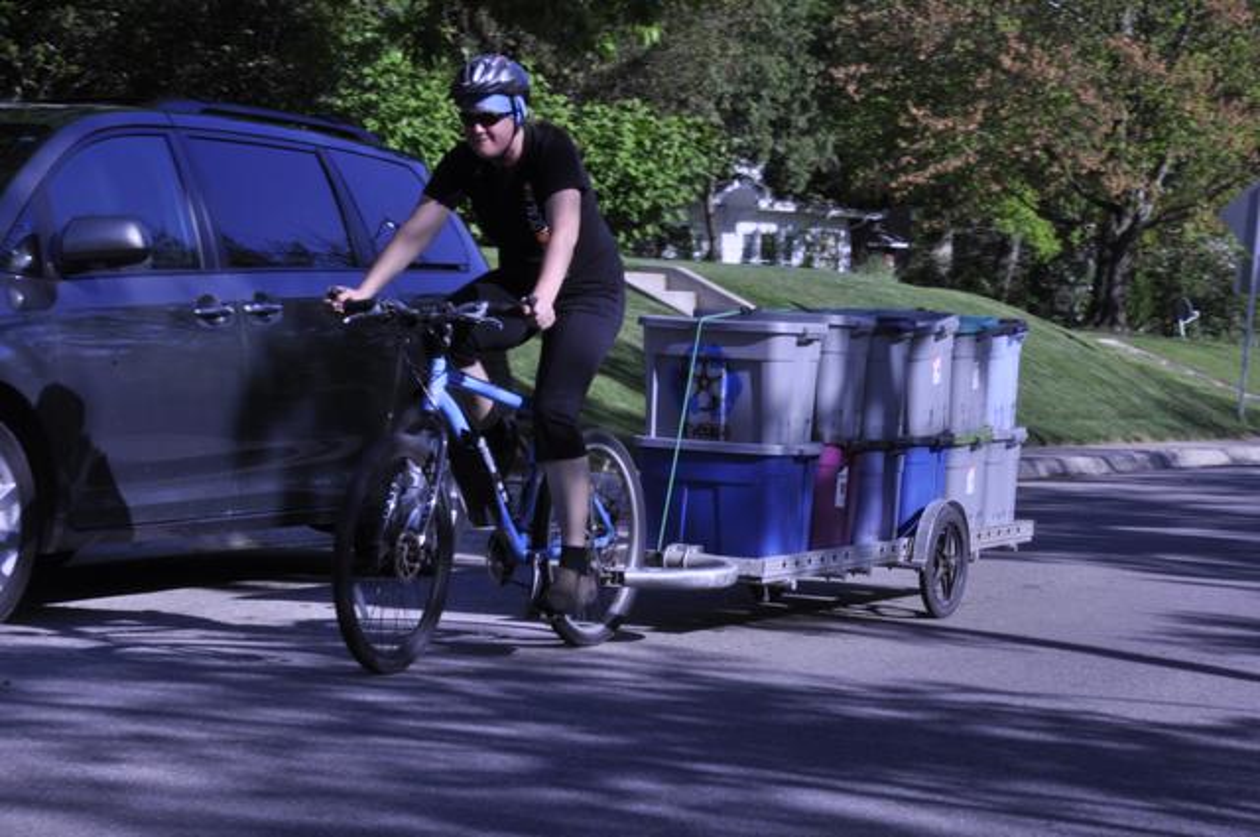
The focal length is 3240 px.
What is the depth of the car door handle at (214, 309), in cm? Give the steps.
Edge pixels: (195, 301), (229, 319)
Actual span ≈ 14.8 cm
Apparent span = √((229 − 195)² + (319 − 301)²) = 38 px
Depth = focal length × actual span ÷ apparent span = 3240 × 14.8 ÷ 38 = 1261.9 cm
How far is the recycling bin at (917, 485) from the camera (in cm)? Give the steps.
Edge pixels: (915, 446), (908, 535)
Actual span ≈ 39.0 cm
Apparent span = √((915 − 908)² + (535 − 446)²) = 89 px
Depth = focal length × actual span ÷ apparent span = 3240 × 39.0 ÷ 89 = 1419.8 cm
